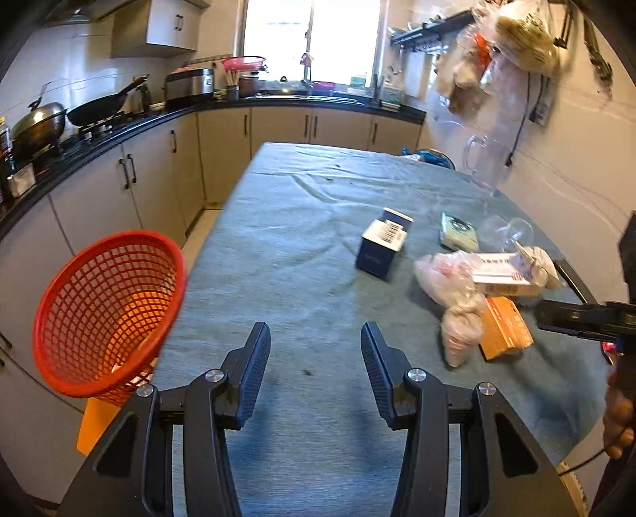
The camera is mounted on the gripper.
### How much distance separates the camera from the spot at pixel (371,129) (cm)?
About 133.5 cm

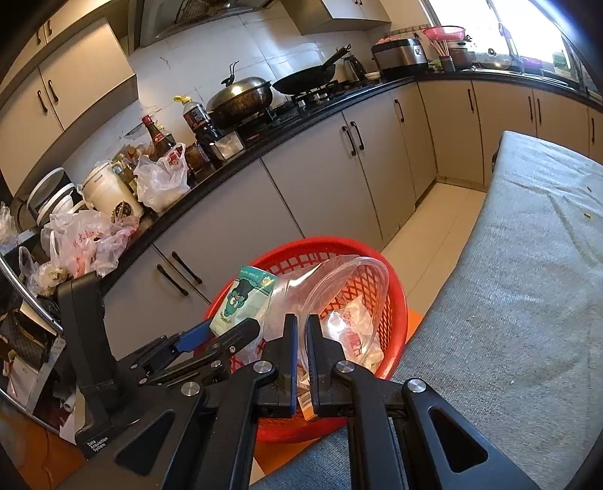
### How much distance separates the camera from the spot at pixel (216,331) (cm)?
About 20.5 cm

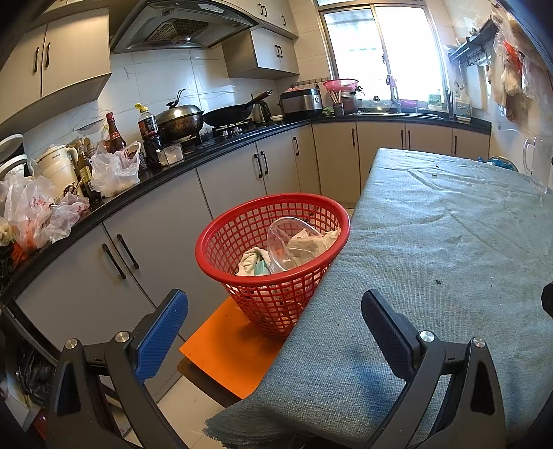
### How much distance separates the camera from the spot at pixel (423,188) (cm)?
About 31.1 cm

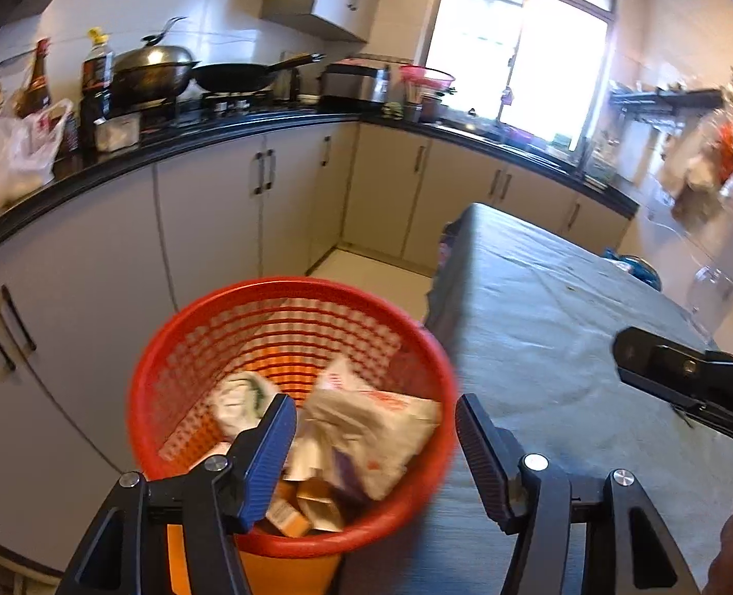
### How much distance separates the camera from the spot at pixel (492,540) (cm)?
About 11.6 cm

